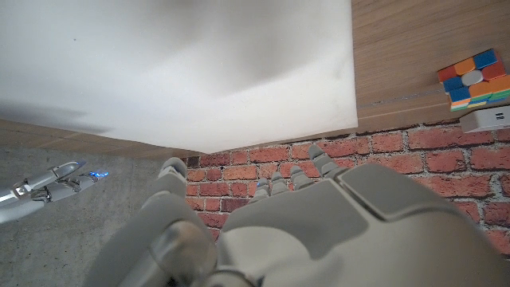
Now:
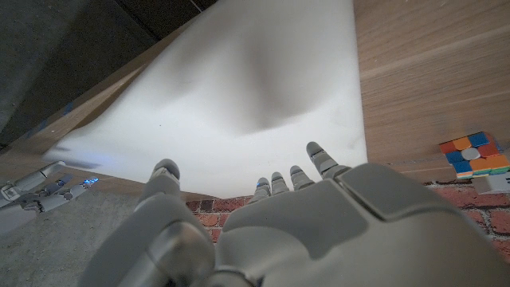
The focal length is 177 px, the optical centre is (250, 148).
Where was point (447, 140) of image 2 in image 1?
[448, 65]
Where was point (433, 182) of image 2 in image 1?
[420, 125]
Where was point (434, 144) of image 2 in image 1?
[432, 71]
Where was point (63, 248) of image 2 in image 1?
[44, 209]
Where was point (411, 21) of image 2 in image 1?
out of view
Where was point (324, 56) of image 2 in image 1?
out of view
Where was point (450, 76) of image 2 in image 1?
out of view
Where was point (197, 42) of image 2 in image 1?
out of view
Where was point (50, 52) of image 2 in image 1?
out of view
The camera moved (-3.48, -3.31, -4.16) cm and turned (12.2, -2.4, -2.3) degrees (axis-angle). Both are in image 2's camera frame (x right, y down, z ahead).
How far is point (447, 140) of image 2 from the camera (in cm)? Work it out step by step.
In image 1: (448, 65)
Lens distortion: small, but non-square pixels can throw off triangulation
Depth: about 31.3 cm
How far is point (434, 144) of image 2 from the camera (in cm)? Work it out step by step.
In image 1: (432, 71)
Lens distortion: small, but non-square pixels can throw off triangulation
Depth: about 32.6 cm
